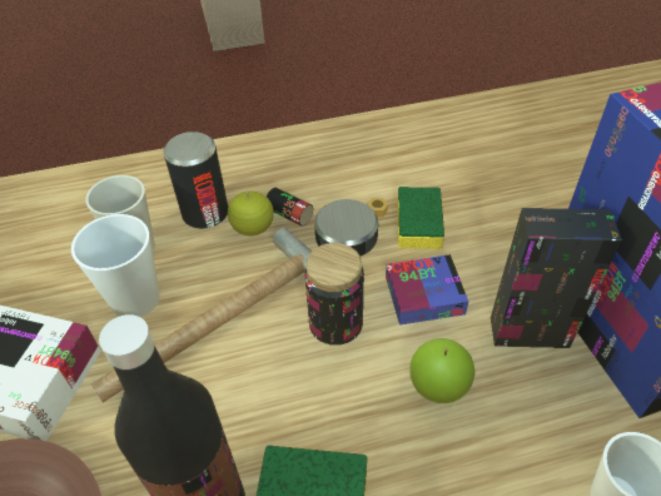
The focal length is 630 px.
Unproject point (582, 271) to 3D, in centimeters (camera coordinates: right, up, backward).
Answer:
(25.3, -2.3, -62.1)

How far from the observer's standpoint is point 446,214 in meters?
0.88

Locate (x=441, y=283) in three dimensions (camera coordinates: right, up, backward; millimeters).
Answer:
(136, -43, -759)

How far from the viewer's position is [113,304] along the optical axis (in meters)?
0.75

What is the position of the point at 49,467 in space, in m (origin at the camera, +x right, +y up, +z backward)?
(-0.283, -0.221, -0.634)

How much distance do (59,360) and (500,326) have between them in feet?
1.58

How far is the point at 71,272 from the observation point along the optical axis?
2.704ft

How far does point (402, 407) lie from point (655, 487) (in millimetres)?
253

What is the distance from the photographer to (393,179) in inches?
36.49

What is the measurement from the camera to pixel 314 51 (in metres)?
2.80

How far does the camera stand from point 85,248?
731mm

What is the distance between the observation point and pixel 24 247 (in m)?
0.86

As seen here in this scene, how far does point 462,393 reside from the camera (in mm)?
653

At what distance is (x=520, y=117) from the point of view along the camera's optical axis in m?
1.02
